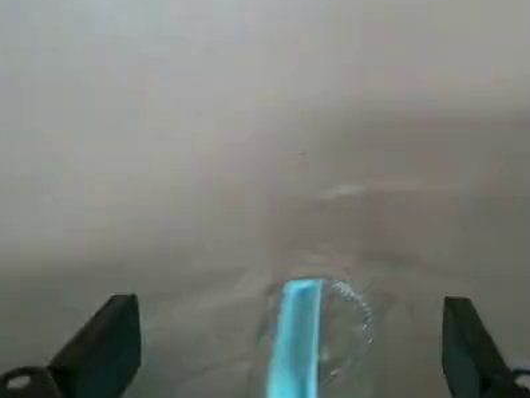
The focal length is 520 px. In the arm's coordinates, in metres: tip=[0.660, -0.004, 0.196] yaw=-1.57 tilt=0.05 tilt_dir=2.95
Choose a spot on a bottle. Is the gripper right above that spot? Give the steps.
Bottle: pixel (300, 357)
Going straight down, the gripper lands at: (317, 160)
Error right in the picture ≈ -0.005 m
Error up in the picture ≈ -0.076 m
Picture right, in the arm's axes = (cos(yaw), sin(yaw)) = (cos(-1.57), sin(-1.57)) = (0.001, -1.000)
Picture up, in the arm's axes = (-sin(yaw), cos(yaw)) = (1.000, 0.001)
Move = error right · picture right + error up · picture up = -0.005 · (0.001, -1.000) + (-0.076) · (1.000, 0.001) = (-0.076, 0.005) m
Goal = tip + move = (0.660, -0.004) + (-0.076, 0.005) = (0.584, 0.001) m
Length of the move = √((-0.076)² + 0.005²) = 0.076 m
Lined up (within 0.02 m)? 0.076 ≥ 0.02, so no
